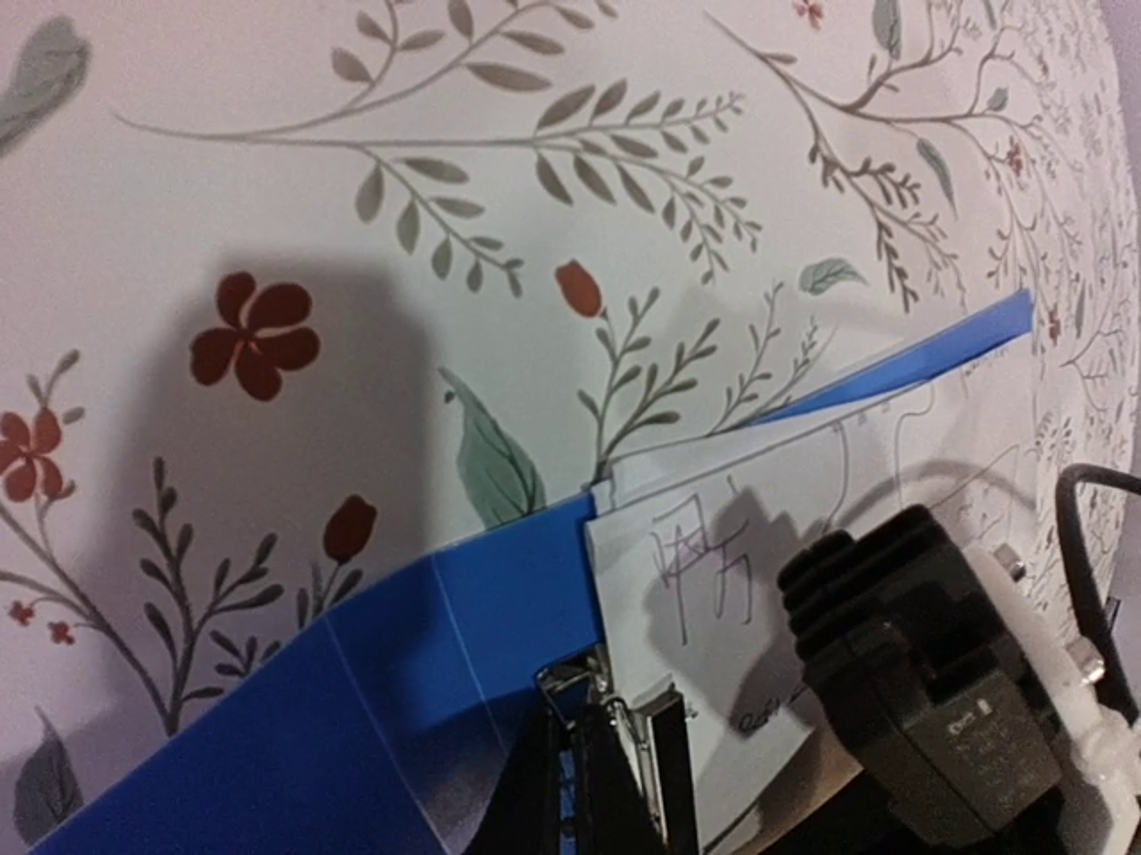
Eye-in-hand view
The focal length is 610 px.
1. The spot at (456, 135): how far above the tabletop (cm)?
0.0 cm.
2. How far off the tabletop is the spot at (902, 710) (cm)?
5.7 cm.
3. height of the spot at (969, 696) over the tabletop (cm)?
6.2 cm.
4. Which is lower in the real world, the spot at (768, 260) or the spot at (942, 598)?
The spot at (768, 260).
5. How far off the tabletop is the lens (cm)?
8.2 cm.
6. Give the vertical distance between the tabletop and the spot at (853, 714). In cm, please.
5.2 cm.
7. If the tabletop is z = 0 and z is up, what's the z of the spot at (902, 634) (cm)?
5.2 cm.
